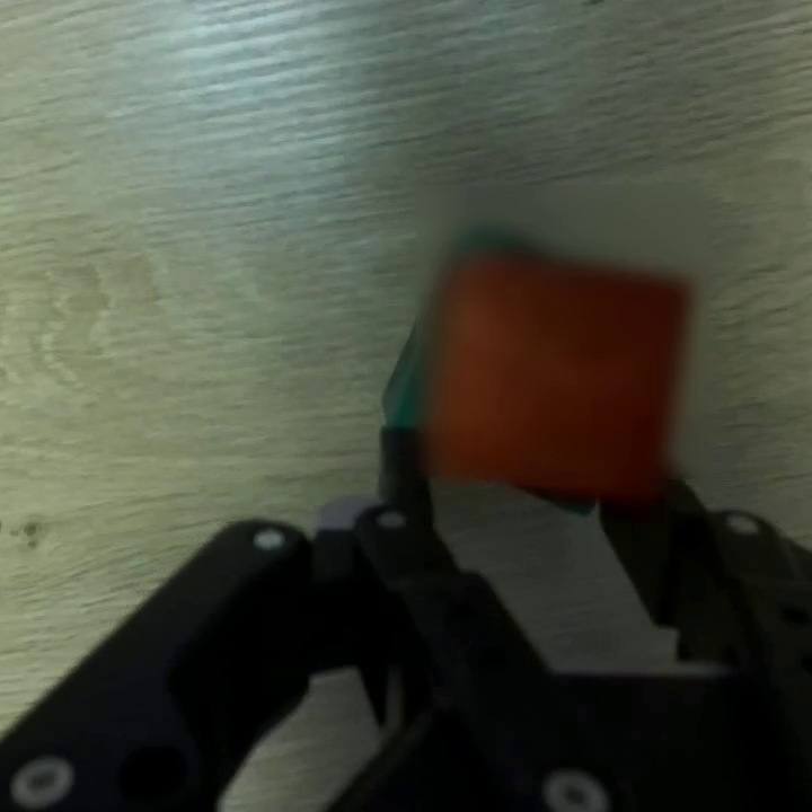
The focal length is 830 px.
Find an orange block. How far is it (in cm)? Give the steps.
Location: (556, 379)
Endpoints: (537, 490), (568, 261)
Size in the image = √((568 − 537)² + (490 − 261)²) = 231 px
Actual size ≈ 4.2 cm
Depth = focal length × actual size ÷ size in the image = 830 × 4.2 ÷ 231 = 15.1 cm
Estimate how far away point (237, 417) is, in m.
0.232
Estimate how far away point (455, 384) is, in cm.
15.2
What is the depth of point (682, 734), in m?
0.087
